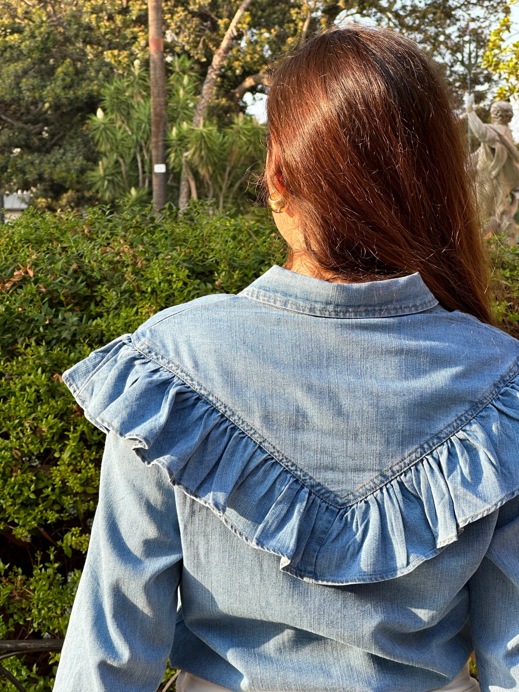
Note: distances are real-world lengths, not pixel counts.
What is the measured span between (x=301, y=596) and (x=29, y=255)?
1.66 m

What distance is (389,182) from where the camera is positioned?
90 centimetres

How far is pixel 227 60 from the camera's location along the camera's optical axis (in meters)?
19.0

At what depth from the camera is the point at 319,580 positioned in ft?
2.83

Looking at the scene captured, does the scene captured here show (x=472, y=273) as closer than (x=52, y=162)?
Yes

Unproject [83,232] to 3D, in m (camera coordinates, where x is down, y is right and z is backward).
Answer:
(-0.43, -0.67, -2.47)

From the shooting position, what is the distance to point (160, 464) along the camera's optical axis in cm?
82

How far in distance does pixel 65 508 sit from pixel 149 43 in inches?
531

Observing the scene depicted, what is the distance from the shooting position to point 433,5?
18.3 m

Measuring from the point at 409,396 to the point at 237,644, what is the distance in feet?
1.43

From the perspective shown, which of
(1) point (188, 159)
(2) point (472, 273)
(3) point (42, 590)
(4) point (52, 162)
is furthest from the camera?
(4) point (52, 162)

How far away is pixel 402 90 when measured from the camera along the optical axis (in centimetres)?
88

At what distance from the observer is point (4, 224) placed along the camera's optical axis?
106 inches

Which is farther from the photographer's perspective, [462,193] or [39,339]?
[39,339]

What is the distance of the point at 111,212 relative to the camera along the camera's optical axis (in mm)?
2764

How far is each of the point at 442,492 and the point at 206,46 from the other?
68.8ft

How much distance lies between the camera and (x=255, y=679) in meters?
0.93

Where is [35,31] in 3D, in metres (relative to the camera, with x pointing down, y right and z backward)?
(-8.92, -6.35, -18.52)

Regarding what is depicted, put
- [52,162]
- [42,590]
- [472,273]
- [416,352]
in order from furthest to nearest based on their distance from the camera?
1. [52,162]
2. [42,590]
3. [472,273]
4. [416,352]

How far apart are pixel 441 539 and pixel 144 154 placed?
1738cm

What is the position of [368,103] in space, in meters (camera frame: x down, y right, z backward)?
(-0.32, 0.14, -0.86)

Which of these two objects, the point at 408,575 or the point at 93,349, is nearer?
the point at 408,575

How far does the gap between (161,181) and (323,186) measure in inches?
551
